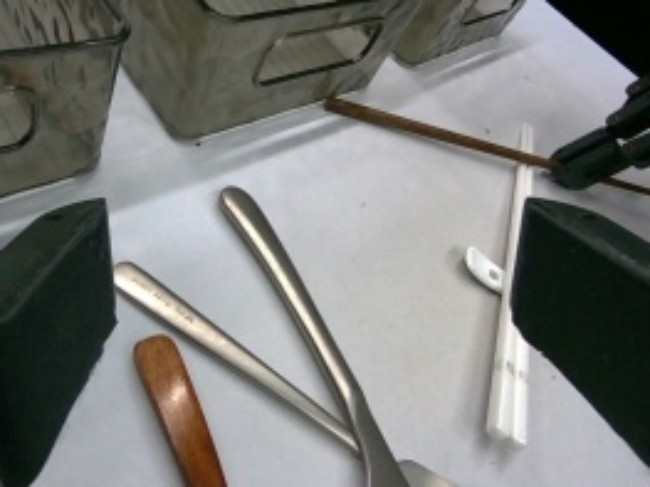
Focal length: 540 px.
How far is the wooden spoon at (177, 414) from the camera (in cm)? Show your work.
Actual size ≈ 1.3 cm
Opposite edges: (161, 422), (198, 406)
Size in pixels = √((198 − 161)² + (422 − 406)²) = 40 px
Depth = focal length × actual size / size in pixels = 540 × 1.3 / 40 = 17.6 cm
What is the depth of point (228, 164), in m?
0.271
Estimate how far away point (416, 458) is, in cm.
21.1
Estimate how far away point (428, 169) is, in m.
0.323
